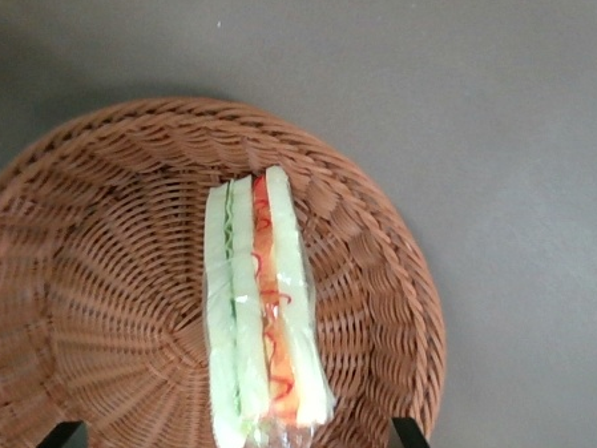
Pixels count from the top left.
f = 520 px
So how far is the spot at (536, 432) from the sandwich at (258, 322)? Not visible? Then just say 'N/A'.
They're about 231 millimetres apart.
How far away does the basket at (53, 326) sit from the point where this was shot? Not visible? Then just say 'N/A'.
320 millimetres, roughly.
